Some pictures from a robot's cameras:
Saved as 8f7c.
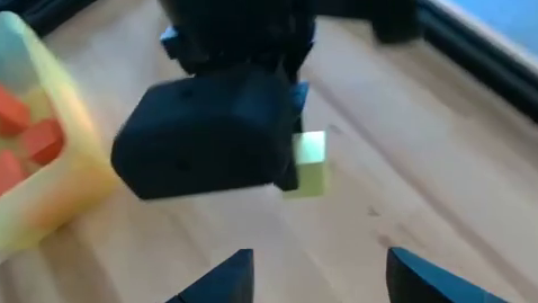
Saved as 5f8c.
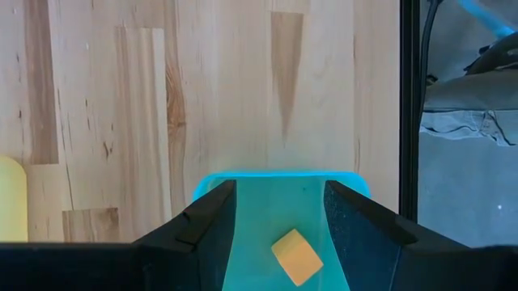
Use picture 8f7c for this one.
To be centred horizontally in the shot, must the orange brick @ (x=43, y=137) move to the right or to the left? right
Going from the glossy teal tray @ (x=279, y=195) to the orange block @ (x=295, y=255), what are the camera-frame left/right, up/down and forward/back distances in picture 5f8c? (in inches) 0.5 in right / 1.9 in down / 0.9 in back
